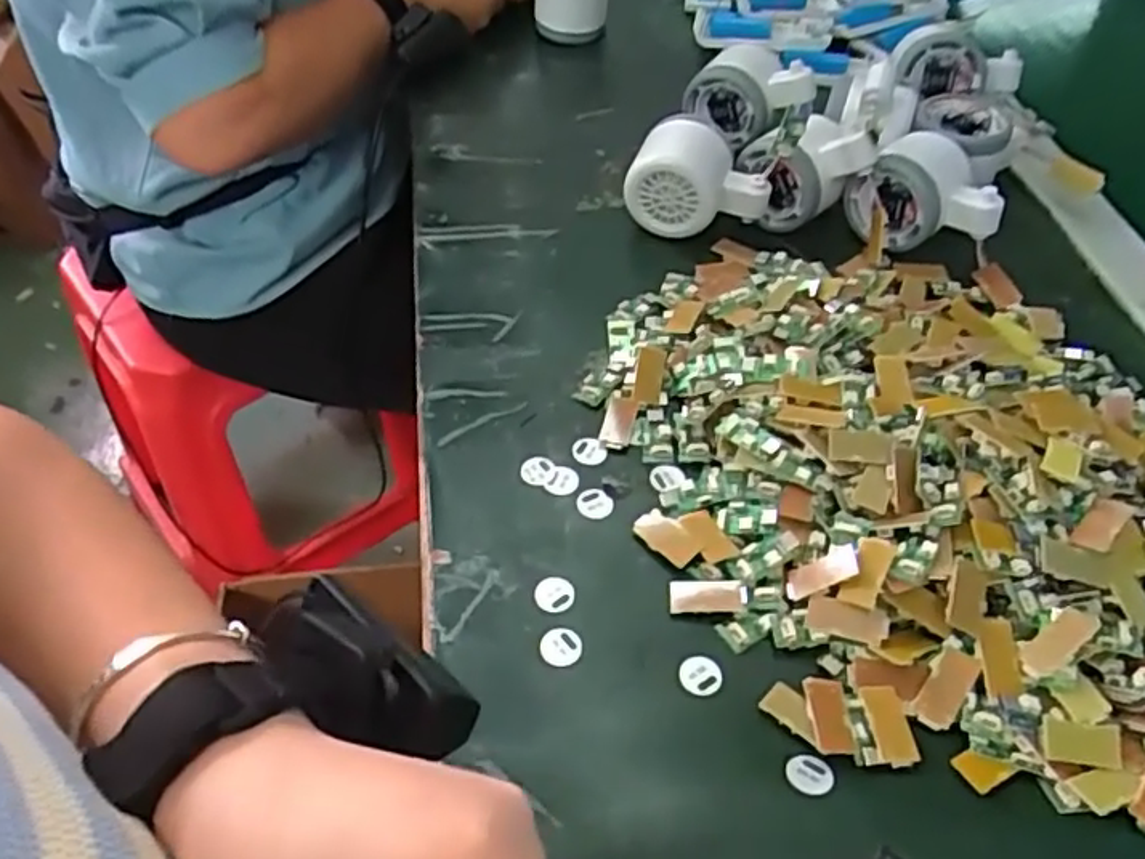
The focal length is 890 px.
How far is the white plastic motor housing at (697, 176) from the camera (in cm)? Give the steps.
Edge pixels: (623, 186), (771, 186)
Actual span: about 9.1 cm
Apparent span = 771 - 623 = 148 px
Distance = focal length * actual span / apparent span = 890 * 9.1 / 148 = 54.7 cm
